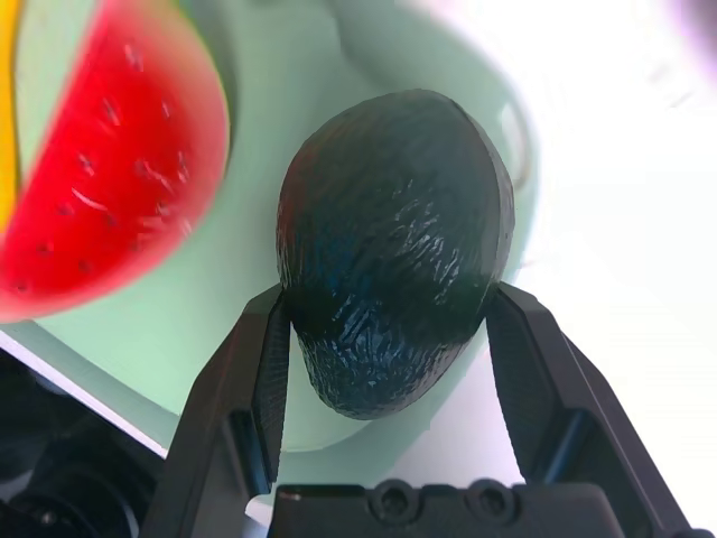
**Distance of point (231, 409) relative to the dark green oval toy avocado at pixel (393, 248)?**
Around 4.6 centimeters

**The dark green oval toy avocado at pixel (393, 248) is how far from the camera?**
Around 9.6 centimeters

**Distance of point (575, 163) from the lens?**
Around 15.9 centimeters

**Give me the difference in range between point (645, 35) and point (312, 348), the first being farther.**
Around 3.0 centimeters

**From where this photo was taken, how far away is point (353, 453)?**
Around 20.2 centimeters

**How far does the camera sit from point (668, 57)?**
Around 14.5 centimeters

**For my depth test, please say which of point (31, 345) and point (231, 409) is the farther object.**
Point (31, 345)

